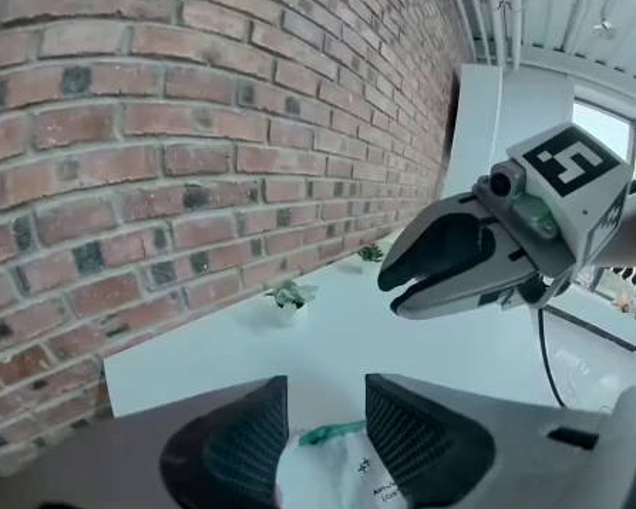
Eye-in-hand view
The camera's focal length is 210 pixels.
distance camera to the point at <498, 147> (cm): 158
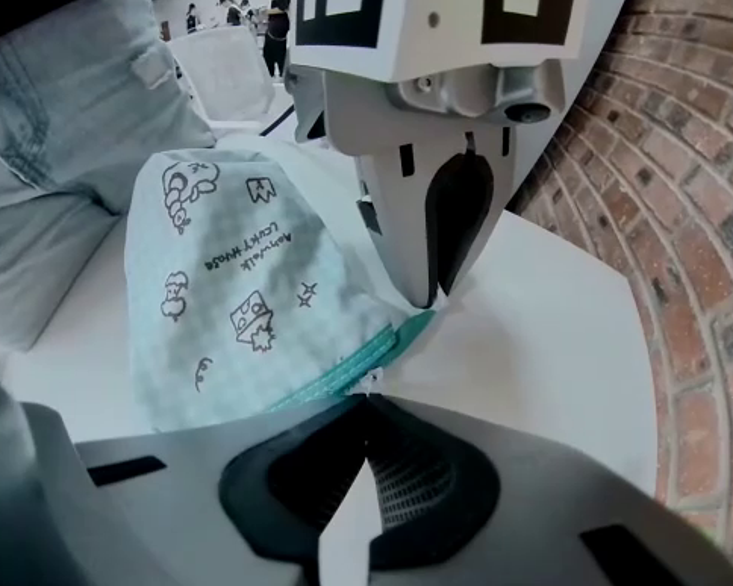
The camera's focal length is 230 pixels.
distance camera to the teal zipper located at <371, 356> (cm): 12
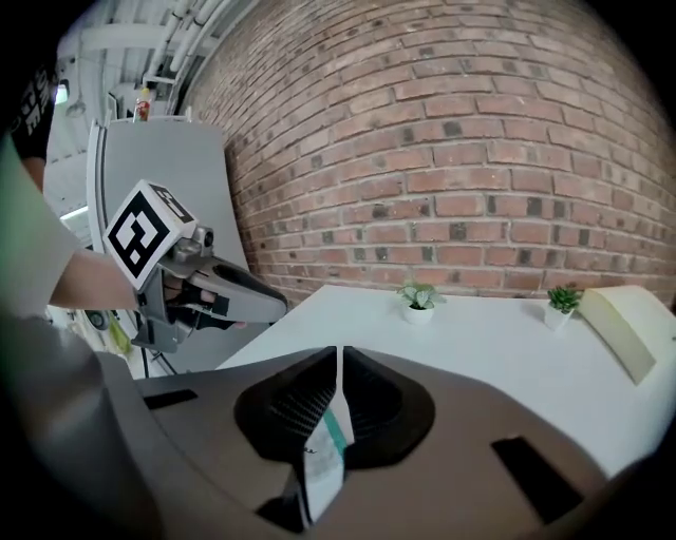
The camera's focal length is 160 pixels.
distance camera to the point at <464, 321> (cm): 28
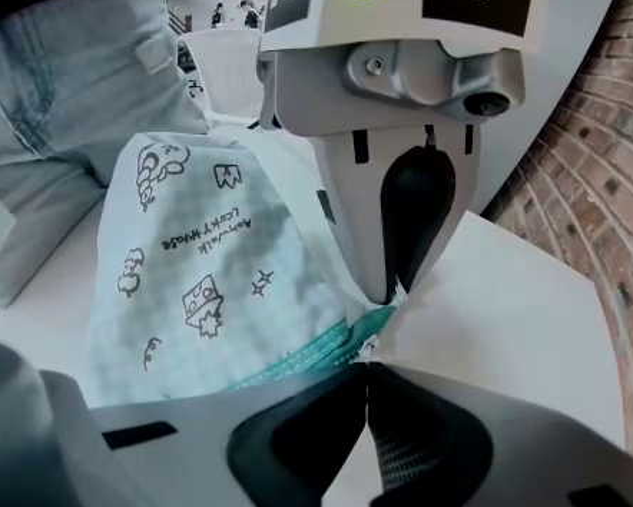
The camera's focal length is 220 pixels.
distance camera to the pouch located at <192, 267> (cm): 12
